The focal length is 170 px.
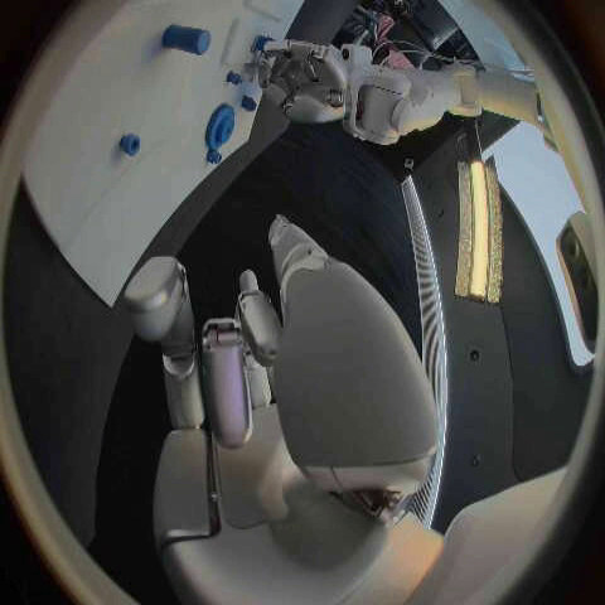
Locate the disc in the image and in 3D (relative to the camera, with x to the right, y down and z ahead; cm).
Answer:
(221,126), at (-11.1, -20.7, 18.4)

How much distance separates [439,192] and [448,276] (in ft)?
3.814

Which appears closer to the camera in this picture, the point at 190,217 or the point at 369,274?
the point at 190,217

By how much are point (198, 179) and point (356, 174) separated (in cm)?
179.3

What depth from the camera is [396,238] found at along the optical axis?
1580mm

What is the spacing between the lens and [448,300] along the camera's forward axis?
1.247 metres

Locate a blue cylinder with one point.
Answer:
(187,38)

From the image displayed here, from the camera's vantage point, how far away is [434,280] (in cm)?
144.6

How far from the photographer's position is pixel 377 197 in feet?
5.449

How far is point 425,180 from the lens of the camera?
6.476ft

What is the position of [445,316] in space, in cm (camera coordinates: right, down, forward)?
(135.6, 9.9, 121.9)

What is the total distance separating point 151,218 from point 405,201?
10.287ft

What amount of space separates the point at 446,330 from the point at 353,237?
108.4 cm

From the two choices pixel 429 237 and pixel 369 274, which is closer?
pixel 369 274

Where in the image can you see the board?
[90,140]

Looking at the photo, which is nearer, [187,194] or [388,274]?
[187,194]

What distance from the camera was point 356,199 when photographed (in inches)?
53.87

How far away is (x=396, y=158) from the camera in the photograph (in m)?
2.264

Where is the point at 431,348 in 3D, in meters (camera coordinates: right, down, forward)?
(1.200, 0.323, 1.235)

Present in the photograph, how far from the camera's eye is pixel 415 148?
197.4 cm
